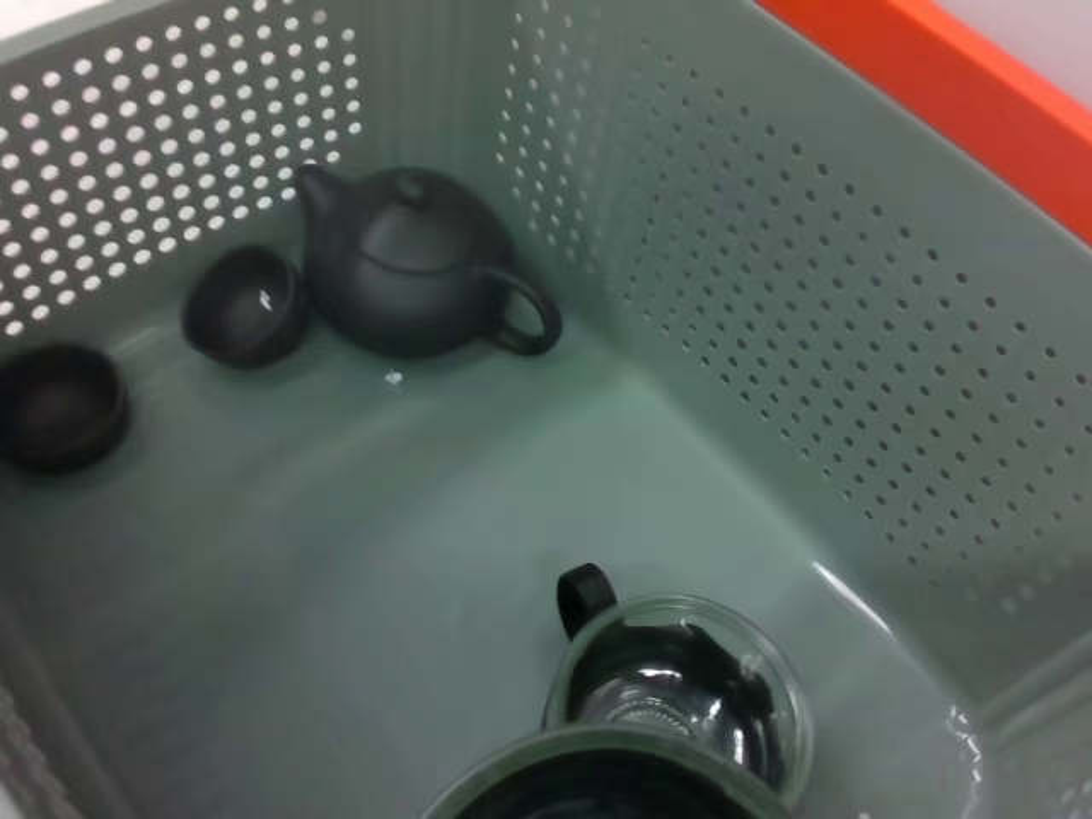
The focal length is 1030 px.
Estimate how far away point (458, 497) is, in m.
0.39
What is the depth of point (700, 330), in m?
0.39
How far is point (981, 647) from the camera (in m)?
0.35
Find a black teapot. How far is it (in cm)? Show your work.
Pixel: (412, 275)
Endpoints: (428, 171), (428, 357)
Apparent size = 357 - 171 = 186 px
Real size ≈ 7.5 cm
Depth = focal length * real size / apparent size = 1030 * 7.5 / 186 = 41.5 cm
